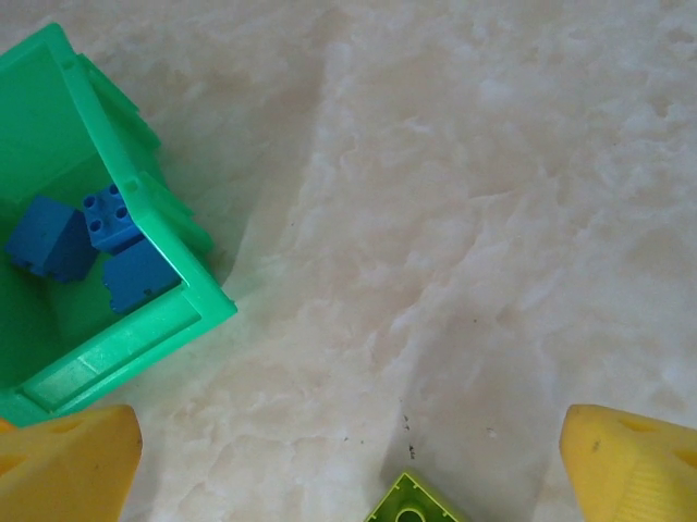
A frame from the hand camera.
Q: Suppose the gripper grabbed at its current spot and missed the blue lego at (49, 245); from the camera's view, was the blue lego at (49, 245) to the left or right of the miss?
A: left
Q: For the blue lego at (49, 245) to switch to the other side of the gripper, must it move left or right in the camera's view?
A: right
